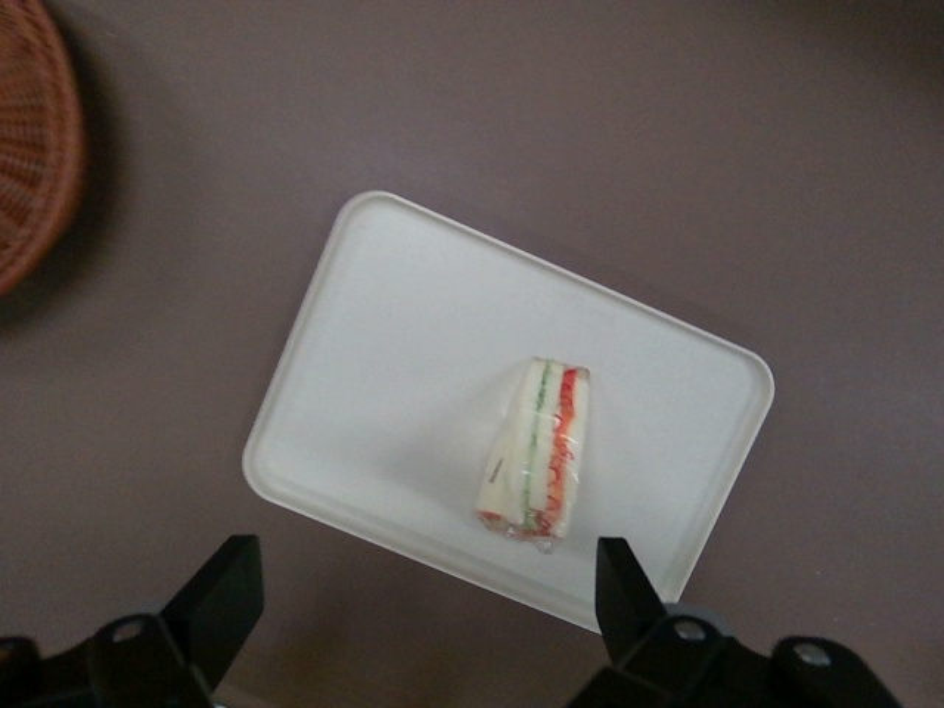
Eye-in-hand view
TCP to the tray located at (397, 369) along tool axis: 30.1 cm.
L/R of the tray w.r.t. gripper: Left.
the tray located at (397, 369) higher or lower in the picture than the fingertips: Higher.
